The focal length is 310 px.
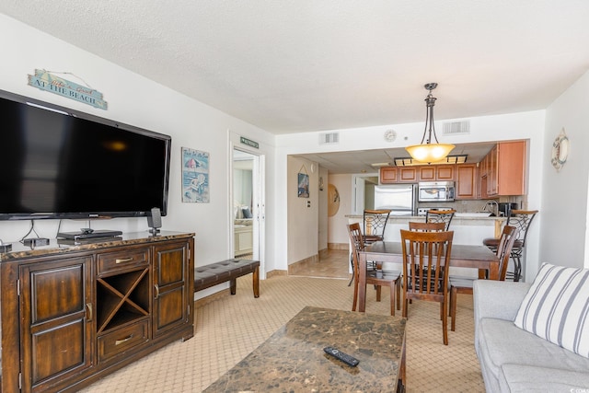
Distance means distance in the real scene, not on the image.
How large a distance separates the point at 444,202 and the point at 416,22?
19.1ft

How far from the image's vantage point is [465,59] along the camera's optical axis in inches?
95.9

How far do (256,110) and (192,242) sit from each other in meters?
1.93

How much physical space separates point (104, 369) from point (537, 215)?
4744 millimetres

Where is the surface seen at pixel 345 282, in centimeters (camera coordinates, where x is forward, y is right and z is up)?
(469, 78, -131)

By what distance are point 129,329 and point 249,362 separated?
124 centimetres

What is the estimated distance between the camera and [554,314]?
5.33 feet

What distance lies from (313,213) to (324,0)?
15.7ft

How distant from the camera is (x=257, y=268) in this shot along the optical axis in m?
3.80

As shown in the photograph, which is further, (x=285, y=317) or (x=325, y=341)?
(x=285, y=317)

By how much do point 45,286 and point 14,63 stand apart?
1449 millimetres

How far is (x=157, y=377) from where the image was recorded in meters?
2.08

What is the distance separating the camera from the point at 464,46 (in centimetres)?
224

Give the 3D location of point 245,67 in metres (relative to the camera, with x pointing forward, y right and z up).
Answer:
(2.62, -0.42, 1.10)

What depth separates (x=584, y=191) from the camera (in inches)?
103

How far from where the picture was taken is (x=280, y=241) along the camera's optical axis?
17.0 feet

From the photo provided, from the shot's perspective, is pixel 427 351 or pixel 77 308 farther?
pixel 427 351

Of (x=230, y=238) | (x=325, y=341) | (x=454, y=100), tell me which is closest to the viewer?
(x=325, y=341)

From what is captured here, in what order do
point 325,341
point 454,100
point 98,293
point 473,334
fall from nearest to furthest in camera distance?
point 325,341 < point 98,293 < point 473,334 < point 454,100

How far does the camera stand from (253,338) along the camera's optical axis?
269 cm

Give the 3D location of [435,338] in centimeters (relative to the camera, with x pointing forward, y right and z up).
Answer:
(268, 123, -124)

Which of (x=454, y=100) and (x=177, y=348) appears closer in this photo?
(x=177, y=348)

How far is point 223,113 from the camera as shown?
3.92 meters
